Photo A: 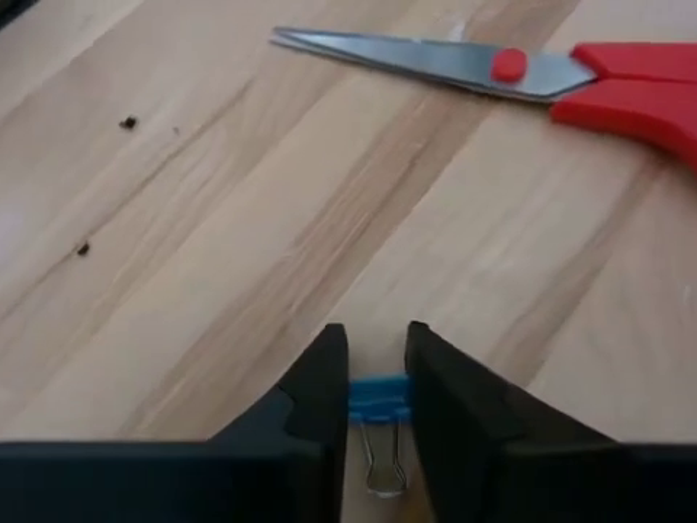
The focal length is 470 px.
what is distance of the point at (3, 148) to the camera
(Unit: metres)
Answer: 0.123 meters.
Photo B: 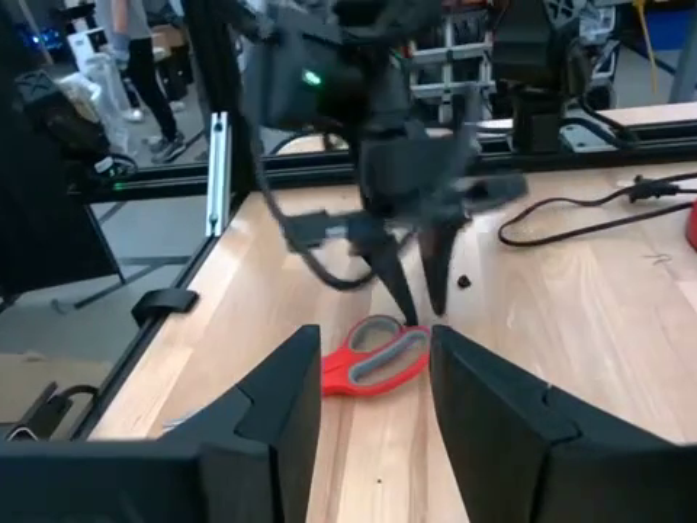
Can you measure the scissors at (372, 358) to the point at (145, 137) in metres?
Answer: 3.669 meters.
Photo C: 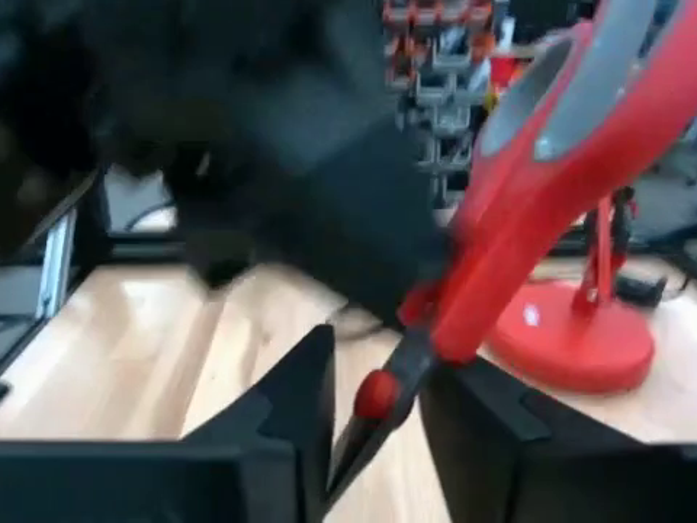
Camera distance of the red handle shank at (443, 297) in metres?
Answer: 0.089 meters.
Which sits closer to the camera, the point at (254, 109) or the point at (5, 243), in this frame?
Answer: The point at (254, 109).
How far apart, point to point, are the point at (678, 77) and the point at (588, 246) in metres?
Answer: 0.395 meters.
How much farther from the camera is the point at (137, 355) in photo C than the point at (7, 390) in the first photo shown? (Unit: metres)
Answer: 0.330 meters.
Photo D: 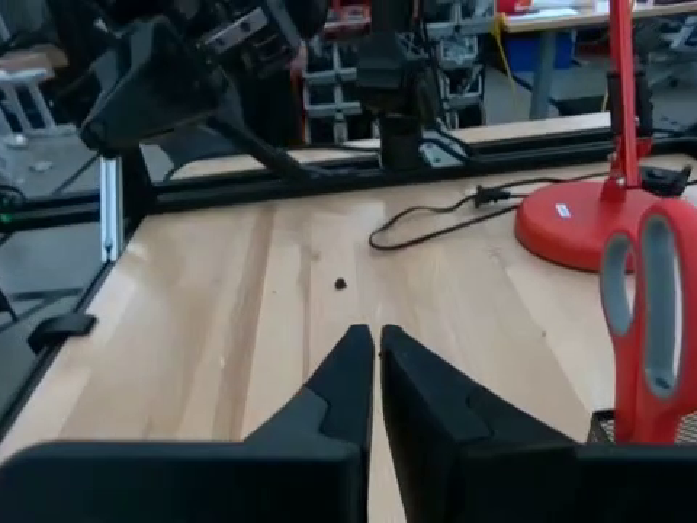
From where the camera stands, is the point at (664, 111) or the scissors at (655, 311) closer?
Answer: The scissors at (655, 311).
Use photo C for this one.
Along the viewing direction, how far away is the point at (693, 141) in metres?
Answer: 3.154 meters.
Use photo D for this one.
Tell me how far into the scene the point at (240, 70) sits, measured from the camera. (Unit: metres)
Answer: 0.293 meters.
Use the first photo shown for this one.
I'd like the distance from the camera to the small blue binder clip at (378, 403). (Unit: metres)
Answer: 0.094 meters.
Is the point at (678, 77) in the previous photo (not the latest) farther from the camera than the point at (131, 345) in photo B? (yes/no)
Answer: No.
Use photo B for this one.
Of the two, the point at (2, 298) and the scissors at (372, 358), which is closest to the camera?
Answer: The scissors at (372, 358).
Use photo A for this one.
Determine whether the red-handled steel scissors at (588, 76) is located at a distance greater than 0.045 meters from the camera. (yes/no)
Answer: Yes.
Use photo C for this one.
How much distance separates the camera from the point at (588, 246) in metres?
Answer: 0.430 meters.
